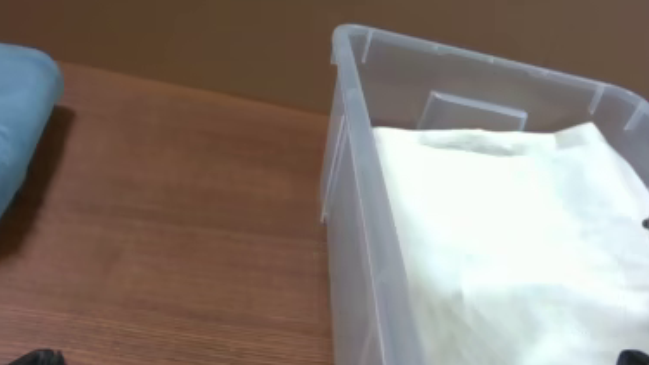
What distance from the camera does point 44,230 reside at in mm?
364

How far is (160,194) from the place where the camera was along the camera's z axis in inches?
16.74

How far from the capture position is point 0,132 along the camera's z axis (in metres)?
0.363

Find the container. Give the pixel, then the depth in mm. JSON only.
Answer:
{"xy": [480, 59], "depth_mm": 458}

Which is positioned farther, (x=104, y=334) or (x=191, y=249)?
(x=191, y=249)

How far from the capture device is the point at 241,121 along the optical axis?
0.558m

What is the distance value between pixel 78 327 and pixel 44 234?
85 mm

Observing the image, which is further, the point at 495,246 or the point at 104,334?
the point at 495,246

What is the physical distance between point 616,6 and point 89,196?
519 millimetres

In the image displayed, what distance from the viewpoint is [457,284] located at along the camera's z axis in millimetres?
330

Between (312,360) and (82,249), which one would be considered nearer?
(312,360)

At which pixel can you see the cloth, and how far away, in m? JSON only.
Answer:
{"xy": [513, 248], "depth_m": 0.363}

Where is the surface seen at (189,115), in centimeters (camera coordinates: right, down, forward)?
(-13.0, -6.5, 54.7)

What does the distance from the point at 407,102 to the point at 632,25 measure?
0.280 m

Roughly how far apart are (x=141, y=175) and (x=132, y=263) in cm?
10.5

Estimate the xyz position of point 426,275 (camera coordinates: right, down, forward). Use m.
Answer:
(0.061, 0.055, 0.332)

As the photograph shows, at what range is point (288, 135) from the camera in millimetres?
555

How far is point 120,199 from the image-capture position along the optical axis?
410mm

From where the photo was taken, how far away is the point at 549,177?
0.435m
